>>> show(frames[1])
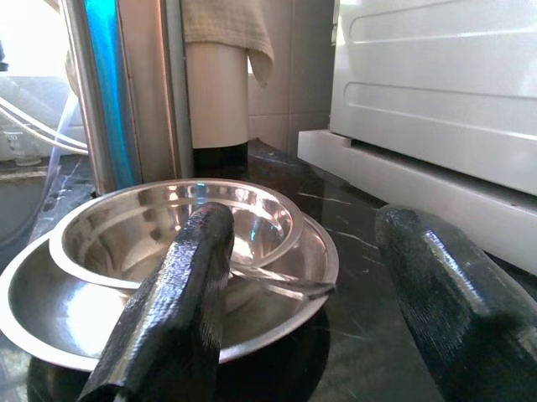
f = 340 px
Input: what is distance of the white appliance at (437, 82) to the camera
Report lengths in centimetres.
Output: 35.7 cm
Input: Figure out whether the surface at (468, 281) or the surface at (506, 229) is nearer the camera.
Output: the surface at (468, 281)
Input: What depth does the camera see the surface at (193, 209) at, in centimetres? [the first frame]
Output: 25.0 cm
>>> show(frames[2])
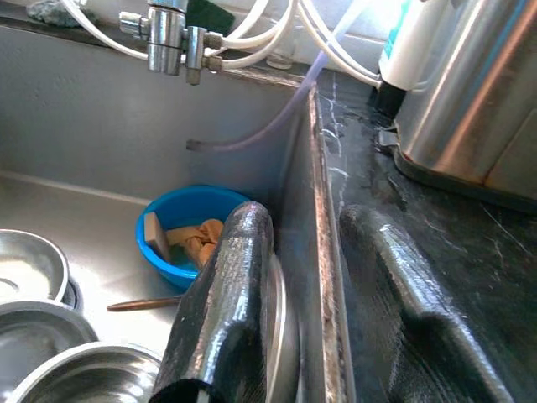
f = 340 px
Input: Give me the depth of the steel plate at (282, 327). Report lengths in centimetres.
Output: 18.0 cm
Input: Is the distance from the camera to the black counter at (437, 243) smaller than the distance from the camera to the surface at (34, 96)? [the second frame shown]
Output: yes
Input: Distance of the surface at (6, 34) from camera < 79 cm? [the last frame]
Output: yes
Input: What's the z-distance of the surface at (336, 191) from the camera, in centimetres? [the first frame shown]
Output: 41.2 cm
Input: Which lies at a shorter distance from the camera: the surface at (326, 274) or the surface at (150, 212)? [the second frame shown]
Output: the surface at (326, 274)
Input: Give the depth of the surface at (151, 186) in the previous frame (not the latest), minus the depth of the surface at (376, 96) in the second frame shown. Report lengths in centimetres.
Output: -11.1 cm
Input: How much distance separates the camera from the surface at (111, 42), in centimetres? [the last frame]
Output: 35.5 cm
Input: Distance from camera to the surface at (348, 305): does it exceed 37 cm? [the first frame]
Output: no
